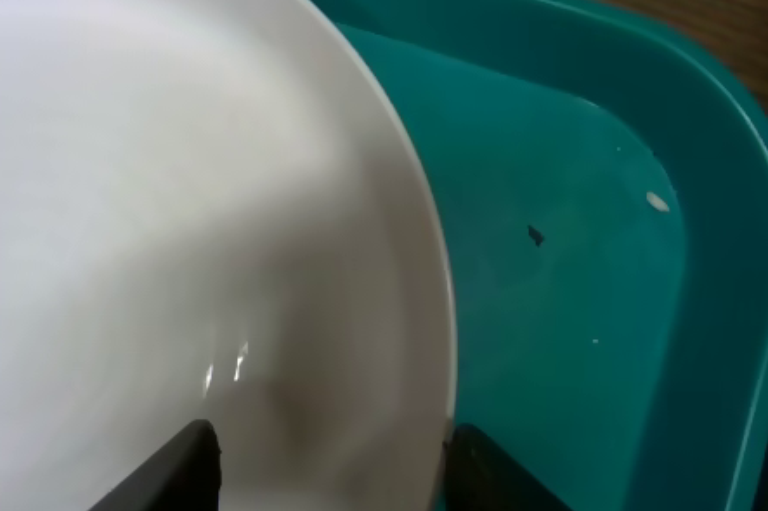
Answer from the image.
The distance from the gripper fingertips to the teal tray seen at 574,113 is what? I need it in centimeters. A rough figure will do. -> 9 cm
fingertips to the white bowl seen at 113,252, full move in tool frame pls
I need it in centimeters. A rough figure will do. -> 5 cm left, 2 cm up, 4 cm forward
